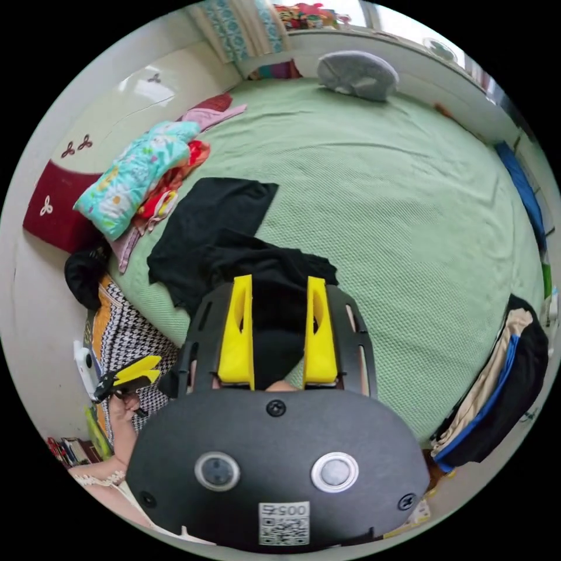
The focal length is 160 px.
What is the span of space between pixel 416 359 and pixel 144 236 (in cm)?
85.2

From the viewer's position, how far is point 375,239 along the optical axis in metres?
0.28

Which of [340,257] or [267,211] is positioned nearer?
[340,257]

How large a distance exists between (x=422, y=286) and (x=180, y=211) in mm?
623

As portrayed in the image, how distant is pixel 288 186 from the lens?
351 mm

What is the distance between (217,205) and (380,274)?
406 millimetres

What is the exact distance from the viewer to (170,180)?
0.47 meters

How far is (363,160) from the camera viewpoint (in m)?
0.32

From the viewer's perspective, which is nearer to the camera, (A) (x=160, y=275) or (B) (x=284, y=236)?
(B) (x=284, y=236)

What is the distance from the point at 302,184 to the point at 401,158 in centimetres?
31.9

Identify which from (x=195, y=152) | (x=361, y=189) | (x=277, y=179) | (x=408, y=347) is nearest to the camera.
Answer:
(x=408, y=347)

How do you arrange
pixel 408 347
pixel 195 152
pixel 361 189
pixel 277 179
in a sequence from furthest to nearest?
pixel 195 152, pixel 277 179, pixel 361 189, pixel 408 347

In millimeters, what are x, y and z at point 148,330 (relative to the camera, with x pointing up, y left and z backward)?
(-207, 580, -576)

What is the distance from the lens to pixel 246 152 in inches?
16.94

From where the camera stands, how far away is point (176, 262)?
375 millimetres

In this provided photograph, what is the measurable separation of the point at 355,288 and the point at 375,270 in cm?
5.4

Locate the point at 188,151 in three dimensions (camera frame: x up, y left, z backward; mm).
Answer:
(473, 324, -418)

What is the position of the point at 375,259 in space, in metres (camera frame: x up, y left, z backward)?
(0.046, -0.182, -0.276)

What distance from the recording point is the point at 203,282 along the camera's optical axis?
0.35 metres

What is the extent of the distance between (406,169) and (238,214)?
0.46m

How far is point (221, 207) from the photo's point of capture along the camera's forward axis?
0.37 metres

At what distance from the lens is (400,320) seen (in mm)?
245

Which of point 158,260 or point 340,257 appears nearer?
point 340,257
